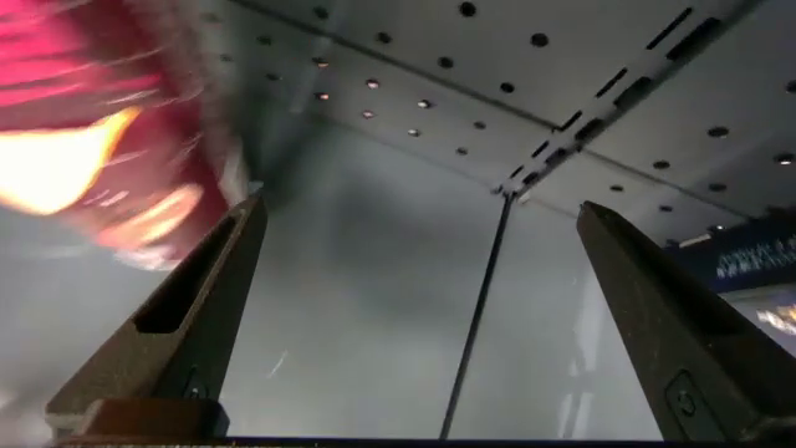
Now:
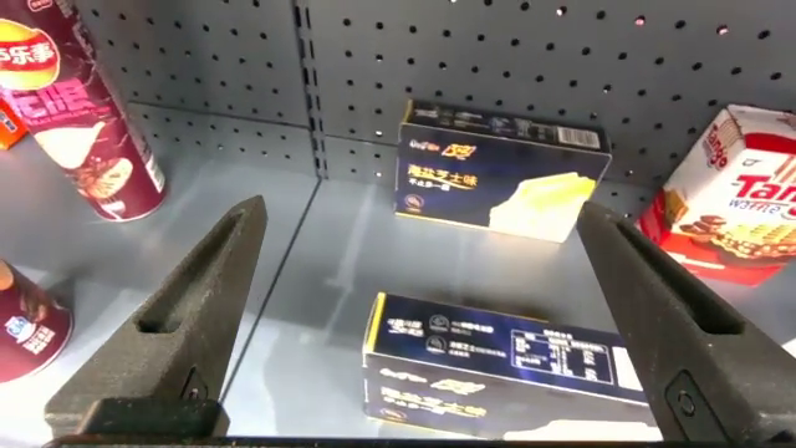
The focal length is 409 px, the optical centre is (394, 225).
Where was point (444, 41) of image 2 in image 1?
out of view
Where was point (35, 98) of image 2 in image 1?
out of view
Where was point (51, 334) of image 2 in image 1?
out of view
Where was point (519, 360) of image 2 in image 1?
out of view
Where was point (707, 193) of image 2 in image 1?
out of view
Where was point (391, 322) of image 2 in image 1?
out of view
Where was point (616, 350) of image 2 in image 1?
out of view
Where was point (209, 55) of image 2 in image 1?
out of view
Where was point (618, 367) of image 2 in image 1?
out of view
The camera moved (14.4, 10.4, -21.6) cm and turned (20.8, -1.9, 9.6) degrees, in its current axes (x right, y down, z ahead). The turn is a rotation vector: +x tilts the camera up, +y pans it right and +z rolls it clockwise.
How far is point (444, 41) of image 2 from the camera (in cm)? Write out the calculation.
In image 1: out of view, so can't triangulate
Depth by eye ~ 29.3 cm
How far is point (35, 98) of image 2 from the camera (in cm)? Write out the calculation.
In image 1: out of view, so can't triangulate
Depth by eye ~ 28.0 cm
